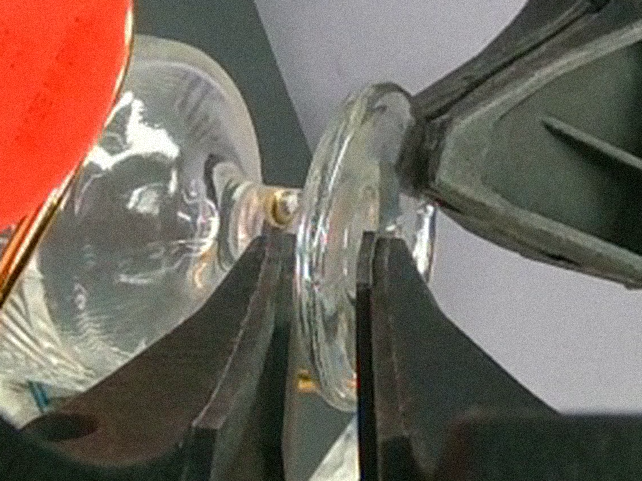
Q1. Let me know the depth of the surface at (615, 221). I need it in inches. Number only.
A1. 8.3

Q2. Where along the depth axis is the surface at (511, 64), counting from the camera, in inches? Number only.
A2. 7.4

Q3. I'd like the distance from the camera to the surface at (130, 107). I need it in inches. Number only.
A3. 6.1

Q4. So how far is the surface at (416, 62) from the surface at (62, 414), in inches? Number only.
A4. 24.4

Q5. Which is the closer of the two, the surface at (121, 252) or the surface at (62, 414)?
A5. surface at (62, 414)

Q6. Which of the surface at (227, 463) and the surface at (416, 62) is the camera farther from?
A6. surface at (416, 62)

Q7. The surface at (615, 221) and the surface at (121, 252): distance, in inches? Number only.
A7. 4.7

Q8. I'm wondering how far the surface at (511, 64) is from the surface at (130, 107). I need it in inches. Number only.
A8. 3.3

